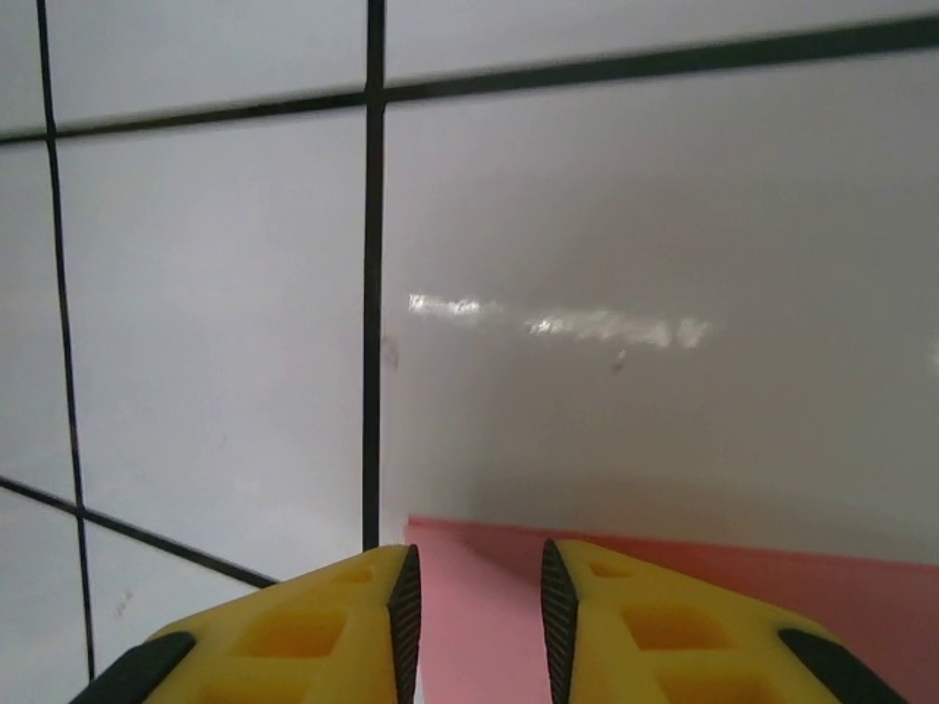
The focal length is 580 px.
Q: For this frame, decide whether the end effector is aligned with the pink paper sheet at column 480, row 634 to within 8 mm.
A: Nope
